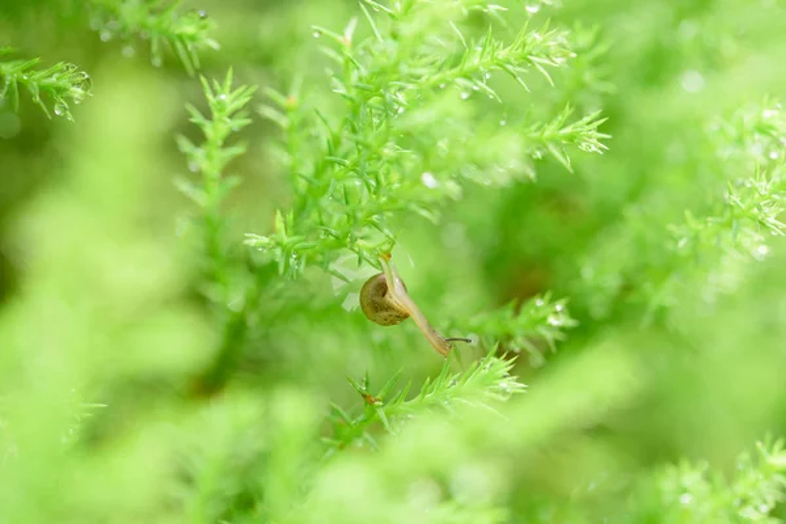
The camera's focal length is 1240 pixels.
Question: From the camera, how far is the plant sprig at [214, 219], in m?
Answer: Roughly 0.207 m

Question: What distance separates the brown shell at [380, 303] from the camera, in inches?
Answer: Roughly 7.2 in

